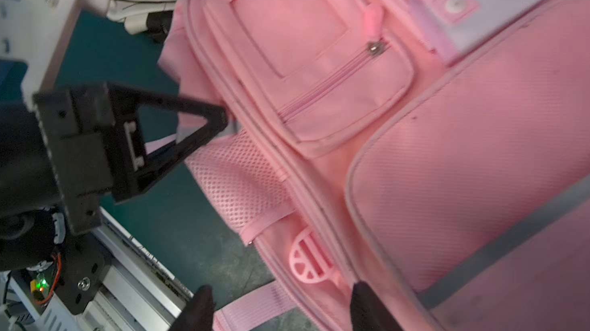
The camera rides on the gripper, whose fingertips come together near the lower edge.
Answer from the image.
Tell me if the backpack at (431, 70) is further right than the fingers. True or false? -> True
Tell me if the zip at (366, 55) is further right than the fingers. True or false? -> True
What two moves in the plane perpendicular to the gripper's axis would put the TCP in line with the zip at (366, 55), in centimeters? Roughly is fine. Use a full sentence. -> To center the zip at (366, 55) on the tool axis, the gripper moves 7 centimeters right and 6 centimeters up.
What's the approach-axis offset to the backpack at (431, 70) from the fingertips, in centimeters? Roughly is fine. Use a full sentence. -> The axial distance from the jaws to the backpack at (431, 70) is 15 centimeters.
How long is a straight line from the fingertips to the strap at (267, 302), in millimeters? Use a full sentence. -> The distance separating the strap at (267, 302) from the fingertips is 177 millimeters.
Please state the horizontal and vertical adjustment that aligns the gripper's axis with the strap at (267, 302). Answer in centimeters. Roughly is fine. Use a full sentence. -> The alignment correction needed for the strap at (267, 302) in the end effector's frame is 1 centimeter to the left and 14 centimeters down.
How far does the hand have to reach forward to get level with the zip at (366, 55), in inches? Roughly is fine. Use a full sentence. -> The axial distance from the jaws to the zip at (366, 55) is 6 inches.
